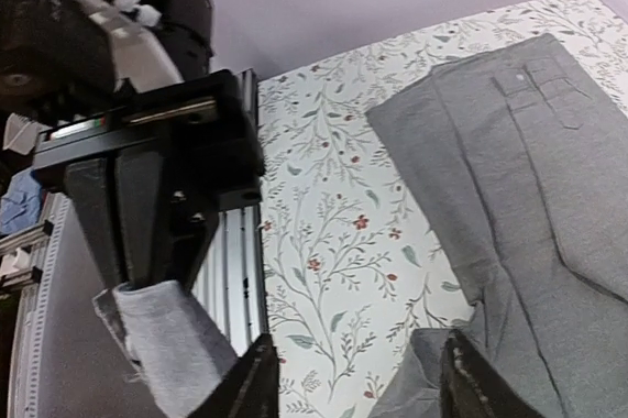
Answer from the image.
The grey garment seen at (563, 223) sits on which side of the fingers, left or right?
(A) left (B) right
Answer: (B) right
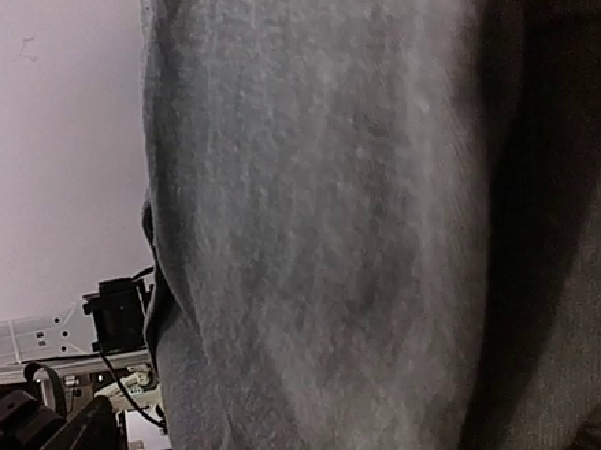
The grey cloth garment seen at (507, 168) sits on which side of the fingers, left or right?
(A) left (B) right
Answer: (B) right
